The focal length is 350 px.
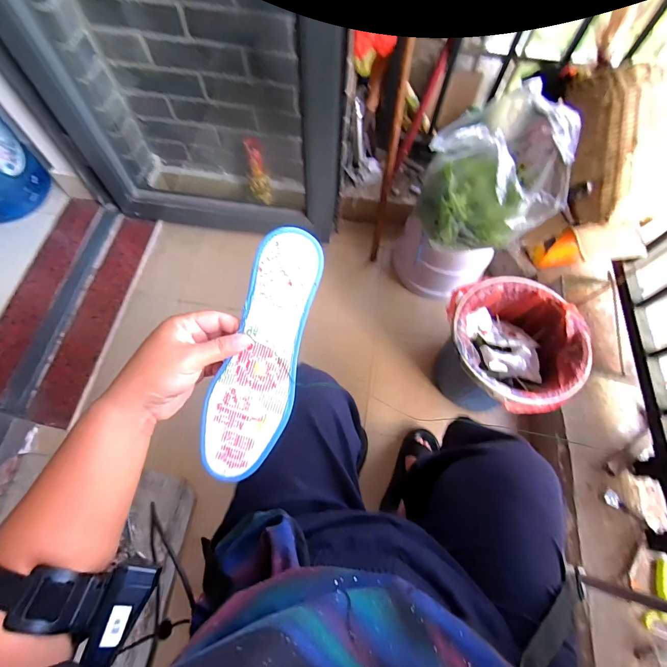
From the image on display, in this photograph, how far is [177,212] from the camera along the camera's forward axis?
1.169 m

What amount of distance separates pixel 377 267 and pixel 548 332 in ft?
1.840

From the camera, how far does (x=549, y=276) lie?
3.740 feet

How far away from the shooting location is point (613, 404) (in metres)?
0.911

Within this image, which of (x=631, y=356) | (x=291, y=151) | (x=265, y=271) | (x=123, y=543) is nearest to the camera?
(x=265, y=271)

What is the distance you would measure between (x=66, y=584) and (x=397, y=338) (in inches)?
36.44

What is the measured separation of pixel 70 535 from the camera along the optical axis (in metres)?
0.263

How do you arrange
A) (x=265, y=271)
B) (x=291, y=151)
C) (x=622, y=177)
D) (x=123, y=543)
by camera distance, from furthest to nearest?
1. (x=291, y=151)
2. (x=622, y=177)
3. (x=123, y=543)
4. (x=265, y=271)

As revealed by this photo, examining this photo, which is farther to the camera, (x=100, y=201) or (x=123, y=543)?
(x=100, y=201)

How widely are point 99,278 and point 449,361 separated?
44.52 inches

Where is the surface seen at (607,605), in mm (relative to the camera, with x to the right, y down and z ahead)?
(549, 546, 707)

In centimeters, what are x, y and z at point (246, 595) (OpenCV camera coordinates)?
(-6.9, 20.8, 28.0)

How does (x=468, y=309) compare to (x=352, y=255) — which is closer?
(x=468, y=309)

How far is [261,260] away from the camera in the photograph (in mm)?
320

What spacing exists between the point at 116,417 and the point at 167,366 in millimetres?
56

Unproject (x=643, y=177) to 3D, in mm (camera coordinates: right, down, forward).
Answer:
(768, -388, 873)

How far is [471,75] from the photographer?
3.511ft

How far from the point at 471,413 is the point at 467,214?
542mm

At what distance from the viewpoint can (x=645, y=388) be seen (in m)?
0.814

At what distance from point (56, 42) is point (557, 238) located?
1.266 metres

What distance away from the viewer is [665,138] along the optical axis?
812 mm

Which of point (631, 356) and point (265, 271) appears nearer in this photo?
point (265, 271)

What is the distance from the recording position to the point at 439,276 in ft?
3.493
